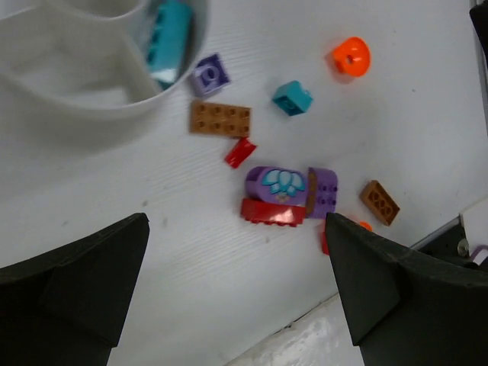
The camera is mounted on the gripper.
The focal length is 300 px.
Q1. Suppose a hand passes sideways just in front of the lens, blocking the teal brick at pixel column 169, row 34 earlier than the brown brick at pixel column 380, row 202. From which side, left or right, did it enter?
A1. left

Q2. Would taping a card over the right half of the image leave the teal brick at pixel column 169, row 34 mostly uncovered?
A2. yes

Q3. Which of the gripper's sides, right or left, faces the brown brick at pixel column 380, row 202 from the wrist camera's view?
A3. right

